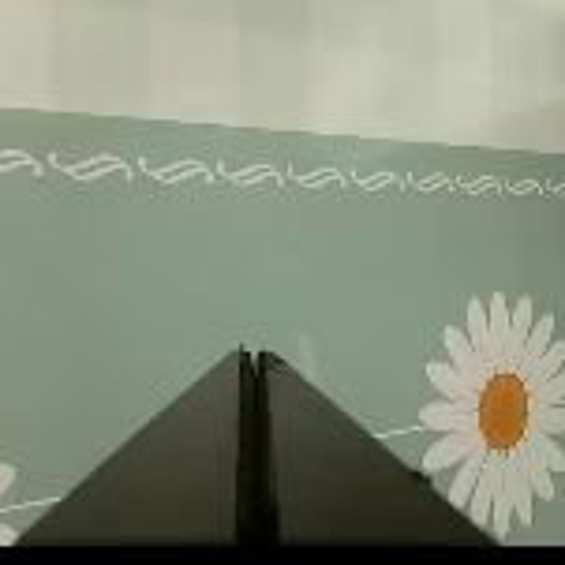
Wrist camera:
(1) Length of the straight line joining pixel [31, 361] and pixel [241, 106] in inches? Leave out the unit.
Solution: 5.0
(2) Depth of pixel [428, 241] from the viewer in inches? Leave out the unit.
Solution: 16.4
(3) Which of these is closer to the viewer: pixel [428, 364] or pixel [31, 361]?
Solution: pixel [31, 361]
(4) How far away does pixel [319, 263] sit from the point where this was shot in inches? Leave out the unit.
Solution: 14.8
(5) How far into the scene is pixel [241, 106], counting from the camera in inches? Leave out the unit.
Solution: 13.9
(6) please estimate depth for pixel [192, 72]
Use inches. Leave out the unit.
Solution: 13.3
